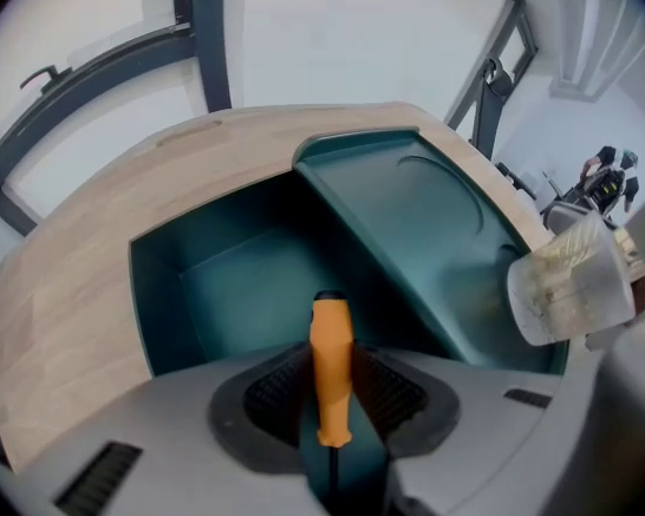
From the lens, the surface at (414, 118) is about 36.2 cm away.
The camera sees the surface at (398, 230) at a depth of 9.0 cm.
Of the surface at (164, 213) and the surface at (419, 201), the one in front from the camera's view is the surface at (419, 201).
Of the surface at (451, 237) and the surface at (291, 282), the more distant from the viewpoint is the surface at (291, 282).
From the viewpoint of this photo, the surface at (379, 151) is 12.0 cm away.
